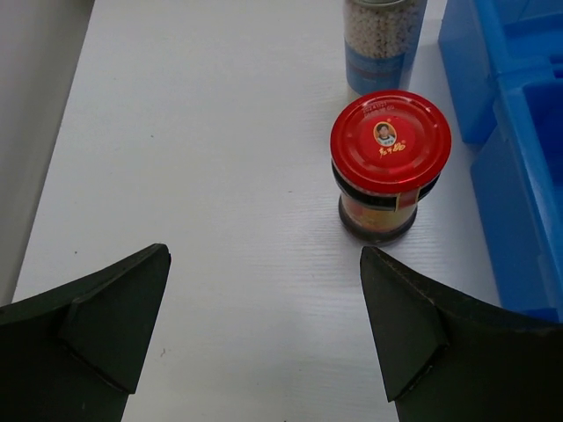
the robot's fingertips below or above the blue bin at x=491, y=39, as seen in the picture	below
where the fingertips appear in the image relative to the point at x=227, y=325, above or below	above
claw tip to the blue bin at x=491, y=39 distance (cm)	21
